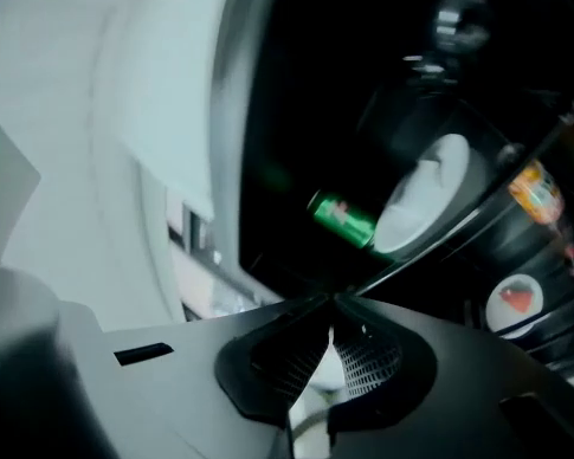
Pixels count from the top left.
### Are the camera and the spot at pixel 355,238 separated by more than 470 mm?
no

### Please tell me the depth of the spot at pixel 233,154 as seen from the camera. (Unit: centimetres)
9.7 cm

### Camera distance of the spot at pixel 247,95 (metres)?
0.070 m

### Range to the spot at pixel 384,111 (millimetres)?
239 mm

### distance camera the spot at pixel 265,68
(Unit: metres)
0.065 m

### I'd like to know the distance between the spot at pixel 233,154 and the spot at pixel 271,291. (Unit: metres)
0.181 m

